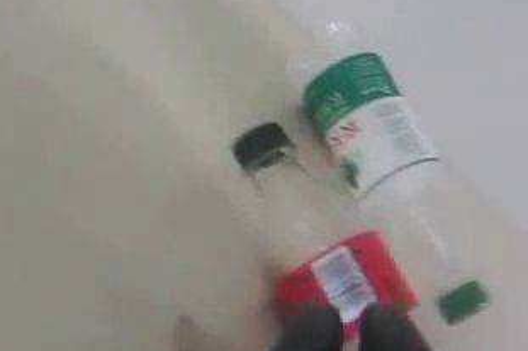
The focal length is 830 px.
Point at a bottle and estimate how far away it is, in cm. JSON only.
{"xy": [387, 160], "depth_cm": 54.3}
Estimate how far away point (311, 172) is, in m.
0.56
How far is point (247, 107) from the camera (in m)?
0.54
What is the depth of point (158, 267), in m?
0.39
